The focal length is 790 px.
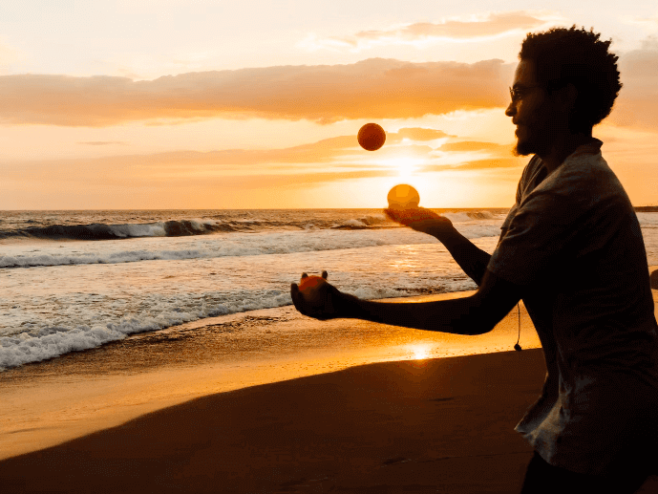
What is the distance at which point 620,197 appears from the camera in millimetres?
1882

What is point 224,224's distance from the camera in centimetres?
5642

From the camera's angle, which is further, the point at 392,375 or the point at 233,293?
the point at 233,293

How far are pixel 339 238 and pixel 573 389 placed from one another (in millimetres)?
38043

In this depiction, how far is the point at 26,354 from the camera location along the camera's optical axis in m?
9.97

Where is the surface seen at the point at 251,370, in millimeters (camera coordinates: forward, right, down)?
(8948, -865, 1380)

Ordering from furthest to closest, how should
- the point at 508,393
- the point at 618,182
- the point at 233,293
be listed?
the point at 233,293, the point at 508,393, the point at 618,182

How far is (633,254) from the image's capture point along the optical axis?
193 cm

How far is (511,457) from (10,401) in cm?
503

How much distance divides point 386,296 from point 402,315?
14442mm

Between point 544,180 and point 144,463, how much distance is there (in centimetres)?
419

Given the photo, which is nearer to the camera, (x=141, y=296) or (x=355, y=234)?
(x=141, y=296)

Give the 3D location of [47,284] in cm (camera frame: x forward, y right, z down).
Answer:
(1806, -636, 83)

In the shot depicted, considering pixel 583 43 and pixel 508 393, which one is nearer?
pixel 583 43

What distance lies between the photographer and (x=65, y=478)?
520 cm

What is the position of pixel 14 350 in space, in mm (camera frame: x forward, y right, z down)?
(9971, -3903, 1278)

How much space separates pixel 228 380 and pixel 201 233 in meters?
40.4

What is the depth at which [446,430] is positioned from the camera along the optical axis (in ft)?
19.1

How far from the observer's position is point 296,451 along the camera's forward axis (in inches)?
217

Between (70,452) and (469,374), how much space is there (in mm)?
3968

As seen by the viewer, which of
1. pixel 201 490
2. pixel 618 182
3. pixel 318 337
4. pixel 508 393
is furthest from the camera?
pixel 318 337

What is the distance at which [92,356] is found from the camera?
10244 mm

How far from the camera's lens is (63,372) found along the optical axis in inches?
366
